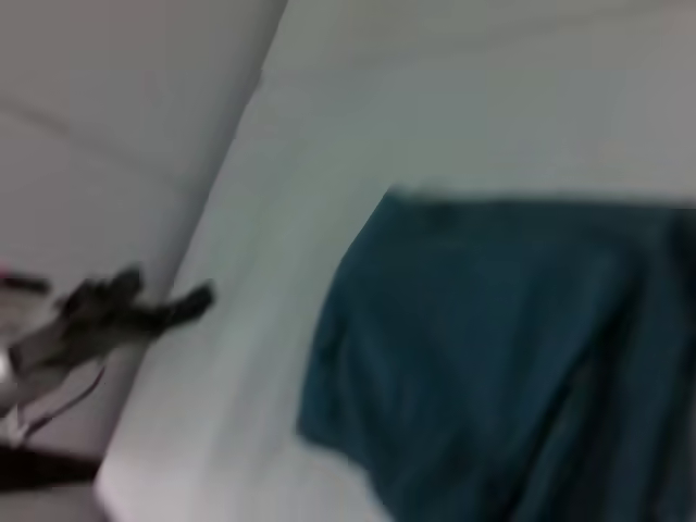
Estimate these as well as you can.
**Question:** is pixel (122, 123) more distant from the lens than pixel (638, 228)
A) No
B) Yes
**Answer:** B) Yes

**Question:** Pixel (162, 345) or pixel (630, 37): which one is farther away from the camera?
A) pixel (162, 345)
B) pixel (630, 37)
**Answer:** A) pixel (162, 345)

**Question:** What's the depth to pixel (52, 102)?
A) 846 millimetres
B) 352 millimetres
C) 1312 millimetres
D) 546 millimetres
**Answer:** A) 846 millimetres

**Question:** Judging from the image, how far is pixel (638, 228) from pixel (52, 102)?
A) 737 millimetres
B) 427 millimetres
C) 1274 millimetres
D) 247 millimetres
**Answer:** A) 737 millimetres

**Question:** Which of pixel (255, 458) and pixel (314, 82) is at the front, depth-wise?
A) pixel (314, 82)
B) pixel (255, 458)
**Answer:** B) pixel (255, 458)

